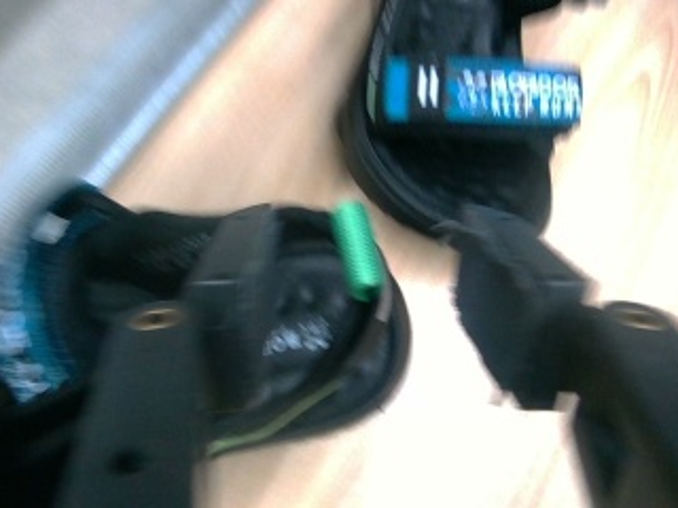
Point (528, 293) lies at roughly 7.6 cm from the camera.
The camera sees point (26, 180) at a depth of 18.9 cm.
Point (511, 225) has a depth from the camera of 9.8 cm.
